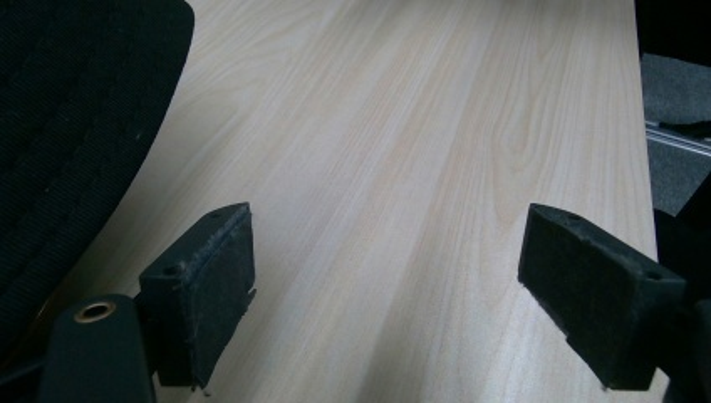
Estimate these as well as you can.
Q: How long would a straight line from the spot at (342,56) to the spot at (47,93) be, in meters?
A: 0.198 meters.
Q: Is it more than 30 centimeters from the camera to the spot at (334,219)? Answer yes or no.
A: No.
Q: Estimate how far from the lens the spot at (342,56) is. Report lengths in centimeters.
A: 25.2 centimeters.
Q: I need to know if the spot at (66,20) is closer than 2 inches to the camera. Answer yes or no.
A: No.
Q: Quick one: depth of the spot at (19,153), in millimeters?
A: 76 millimeters.
